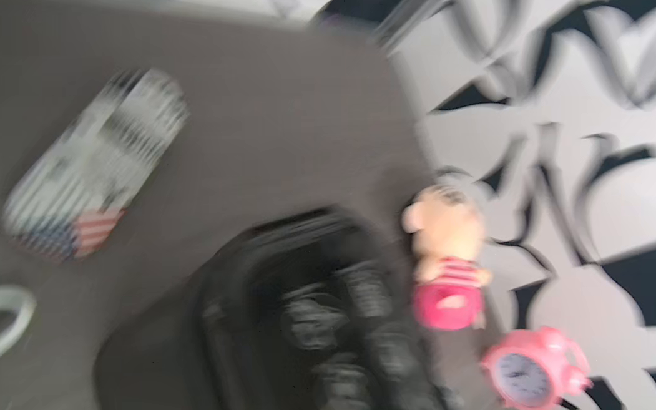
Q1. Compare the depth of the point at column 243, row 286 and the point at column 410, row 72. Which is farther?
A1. point at column 410, row 72

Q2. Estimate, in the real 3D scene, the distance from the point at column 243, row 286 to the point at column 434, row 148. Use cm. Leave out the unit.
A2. 60.9

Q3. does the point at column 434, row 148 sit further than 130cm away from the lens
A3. no

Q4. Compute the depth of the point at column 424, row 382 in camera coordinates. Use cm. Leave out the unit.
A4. 20.6

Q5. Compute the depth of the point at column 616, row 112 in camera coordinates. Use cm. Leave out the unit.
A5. 50.2

